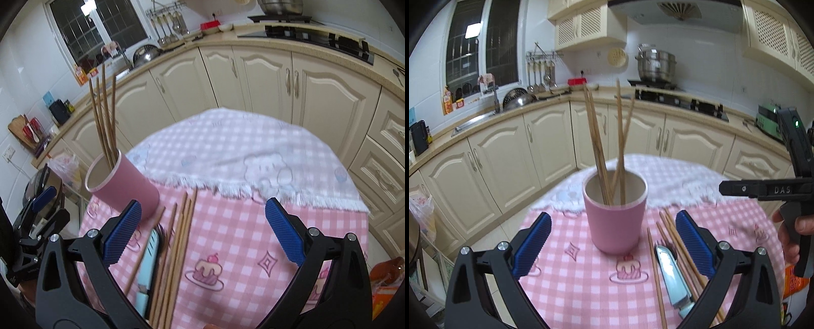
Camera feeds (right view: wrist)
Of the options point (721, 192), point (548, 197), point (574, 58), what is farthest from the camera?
point (574, 58)

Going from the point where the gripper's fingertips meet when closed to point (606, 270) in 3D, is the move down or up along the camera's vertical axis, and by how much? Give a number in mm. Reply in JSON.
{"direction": "down", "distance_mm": 112}

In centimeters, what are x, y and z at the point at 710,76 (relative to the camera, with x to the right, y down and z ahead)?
(78.6, -75.4, 92.0)

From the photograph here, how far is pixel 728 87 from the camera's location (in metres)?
0.864

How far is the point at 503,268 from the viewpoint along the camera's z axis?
4.8 centimetres

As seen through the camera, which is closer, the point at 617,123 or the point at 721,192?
the point at 721,192

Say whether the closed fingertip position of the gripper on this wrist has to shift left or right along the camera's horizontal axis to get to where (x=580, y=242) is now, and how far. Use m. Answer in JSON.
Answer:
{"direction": "left", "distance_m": 0.054}

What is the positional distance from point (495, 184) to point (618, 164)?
106.6 cm

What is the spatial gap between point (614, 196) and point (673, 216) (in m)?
0.139

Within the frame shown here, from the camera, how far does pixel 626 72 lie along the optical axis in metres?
1.337

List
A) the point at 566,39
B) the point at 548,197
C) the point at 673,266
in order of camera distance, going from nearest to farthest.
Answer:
1. the point at 673,266
2. the point at 548,197
3. the point at 566,39

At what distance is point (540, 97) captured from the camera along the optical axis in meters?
1.048

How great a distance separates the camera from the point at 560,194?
326 millimetres

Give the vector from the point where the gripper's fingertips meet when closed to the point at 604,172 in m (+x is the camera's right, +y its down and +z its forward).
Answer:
(-0.012, -0.030, 0.080)

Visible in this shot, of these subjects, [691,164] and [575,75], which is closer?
[691,164]

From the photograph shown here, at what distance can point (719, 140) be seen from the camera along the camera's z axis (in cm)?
66.2

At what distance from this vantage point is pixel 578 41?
1.103 m

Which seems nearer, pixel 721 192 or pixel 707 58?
pixel 721 192

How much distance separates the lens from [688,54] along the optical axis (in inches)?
36.25

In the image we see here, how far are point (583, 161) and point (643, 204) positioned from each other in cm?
131.0

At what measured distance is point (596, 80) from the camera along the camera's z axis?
1.573 m

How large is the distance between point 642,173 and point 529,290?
0.350 m

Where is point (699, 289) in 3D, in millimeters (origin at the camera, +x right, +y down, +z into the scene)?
(124, 172, 147)

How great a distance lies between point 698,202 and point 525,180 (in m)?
1.180

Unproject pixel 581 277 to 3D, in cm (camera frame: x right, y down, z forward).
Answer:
(-4.5, 15.4, 18.0)

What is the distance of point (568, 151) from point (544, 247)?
1.238 meters

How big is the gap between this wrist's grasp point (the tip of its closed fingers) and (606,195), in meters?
0.079
